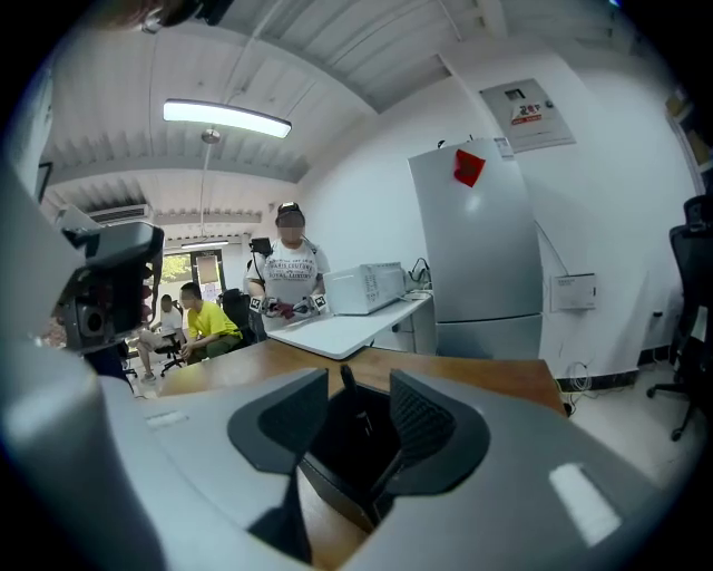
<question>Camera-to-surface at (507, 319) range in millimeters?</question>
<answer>It's about 604 mm away.</answer>
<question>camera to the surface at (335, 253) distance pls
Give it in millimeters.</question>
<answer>I'd say 2154 mm.</answer>
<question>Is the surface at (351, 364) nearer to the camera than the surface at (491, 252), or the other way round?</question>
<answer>The surface at (351, 364) sits closer.</answer>
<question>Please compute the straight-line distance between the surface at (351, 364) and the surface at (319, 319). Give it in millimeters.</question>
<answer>Roughly 558 mm in a straight line.</answer>
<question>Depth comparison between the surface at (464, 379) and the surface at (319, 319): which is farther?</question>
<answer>The surface at (319, 319) is more distant.</answer>
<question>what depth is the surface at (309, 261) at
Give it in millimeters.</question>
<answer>1045 mm, roughly.</answer>
